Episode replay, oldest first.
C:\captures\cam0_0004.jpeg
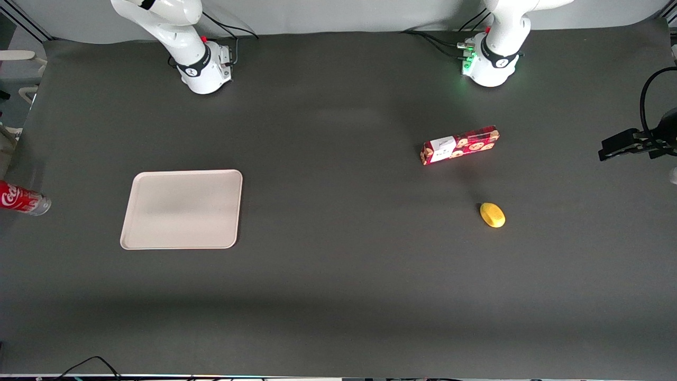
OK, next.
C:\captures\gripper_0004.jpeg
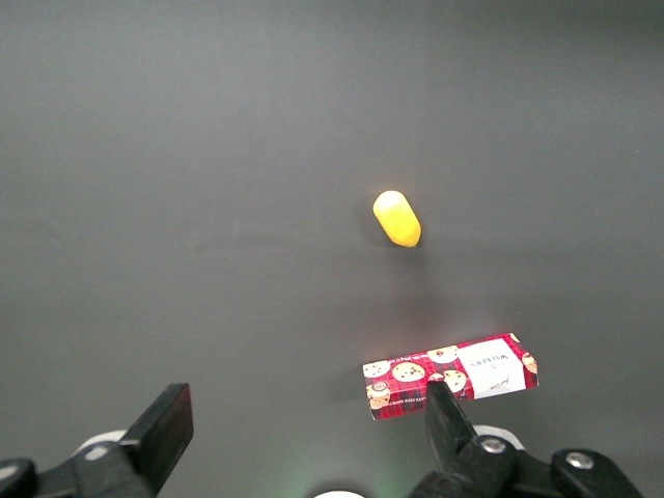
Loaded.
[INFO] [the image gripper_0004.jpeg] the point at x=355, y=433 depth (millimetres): 660
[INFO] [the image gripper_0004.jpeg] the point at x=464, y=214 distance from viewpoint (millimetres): 582
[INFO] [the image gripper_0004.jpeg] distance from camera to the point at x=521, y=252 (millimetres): 595
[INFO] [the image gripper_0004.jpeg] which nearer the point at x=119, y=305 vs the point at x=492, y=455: point at x=492, y=455
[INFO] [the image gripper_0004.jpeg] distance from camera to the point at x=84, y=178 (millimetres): 570
